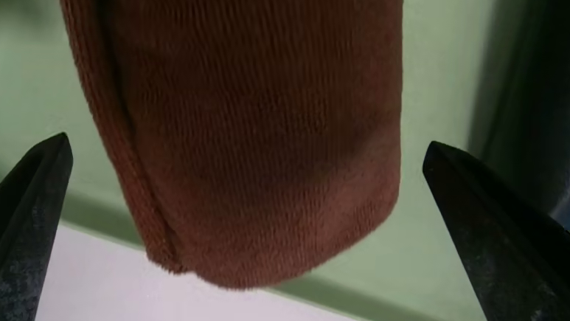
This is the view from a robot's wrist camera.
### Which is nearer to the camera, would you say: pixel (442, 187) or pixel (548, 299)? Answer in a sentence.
Pixel (548, 299) is nearer the lens.

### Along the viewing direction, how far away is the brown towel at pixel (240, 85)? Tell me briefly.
Roughly 97 millimetres.

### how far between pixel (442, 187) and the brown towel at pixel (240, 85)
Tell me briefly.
Around 56 millimetres, point to point.

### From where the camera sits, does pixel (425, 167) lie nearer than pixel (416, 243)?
Yes.

